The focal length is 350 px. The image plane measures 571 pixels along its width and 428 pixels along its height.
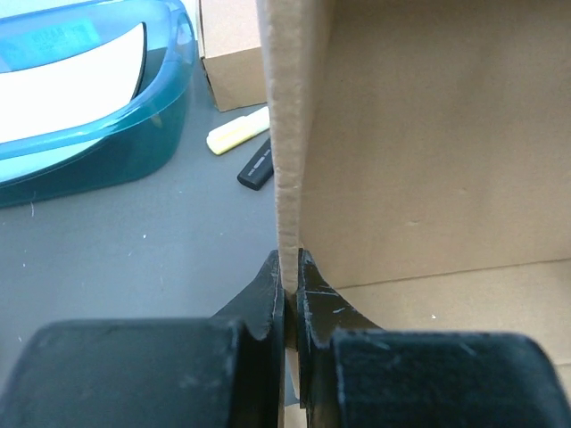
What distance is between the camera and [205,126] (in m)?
0.37

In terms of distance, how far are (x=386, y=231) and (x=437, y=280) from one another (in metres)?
0.06

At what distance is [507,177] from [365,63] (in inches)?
3.56

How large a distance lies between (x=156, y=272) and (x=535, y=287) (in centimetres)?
26.0

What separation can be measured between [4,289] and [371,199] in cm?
30.0

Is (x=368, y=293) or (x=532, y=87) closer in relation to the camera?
(x=532, y=87)

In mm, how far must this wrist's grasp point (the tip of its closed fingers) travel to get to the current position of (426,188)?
72

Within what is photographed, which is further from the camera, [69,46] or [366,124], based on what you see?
[69,46]

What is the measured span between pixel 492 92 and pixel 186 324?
15.0 cm

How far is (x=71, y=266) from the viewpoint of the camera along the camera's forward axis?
0.28m

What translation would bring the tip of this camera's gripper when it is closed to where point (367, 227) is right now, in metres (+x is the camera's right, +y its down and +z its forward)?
(0.038, -0.012, 0.027)

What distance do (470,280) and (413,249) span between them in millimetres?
49

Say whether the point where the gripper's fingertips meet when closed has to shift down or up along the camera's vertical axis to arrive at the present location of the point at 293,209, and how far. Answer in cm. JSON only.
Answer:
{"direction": "up", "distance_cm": 2.0}

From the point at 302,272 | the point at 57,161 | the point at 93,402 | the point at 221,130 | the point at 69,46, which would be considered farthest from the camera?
the point at 69,46

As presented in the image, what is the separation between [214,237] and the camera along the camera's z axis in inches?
11.13

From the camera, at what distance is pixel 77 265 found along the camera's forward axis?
28.4cm

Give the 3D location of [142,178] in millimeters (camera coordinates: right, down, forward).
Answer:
(-142, -35, 334)

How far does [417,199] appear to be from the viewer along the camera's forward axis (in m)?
0.17

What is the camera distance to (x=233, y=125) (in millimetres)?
337

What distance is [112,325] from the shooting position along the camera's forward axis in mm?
34

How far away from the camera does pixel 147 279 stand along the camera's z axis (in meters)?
0.27

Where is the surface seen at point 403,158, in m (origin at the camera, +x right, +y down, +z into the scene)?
(0.049, -0.025, 0.151)

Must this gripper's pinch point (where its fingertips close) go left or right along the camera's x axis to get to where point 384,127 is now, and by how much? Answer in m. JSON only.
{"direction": "right", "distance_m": 0.038}

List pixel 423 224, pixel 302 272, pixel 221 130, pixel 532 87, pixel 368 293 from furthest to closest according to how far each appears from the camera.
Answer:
pixel 221 130 → pixel 368 293 → pixel 423 224 → pixel 532 87 → pixel 302 272

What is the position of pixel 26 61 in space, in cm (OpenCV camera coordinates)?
(-32.7, -18.9, 42.7)

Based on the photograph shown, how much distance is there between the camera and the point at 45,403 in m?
0.03
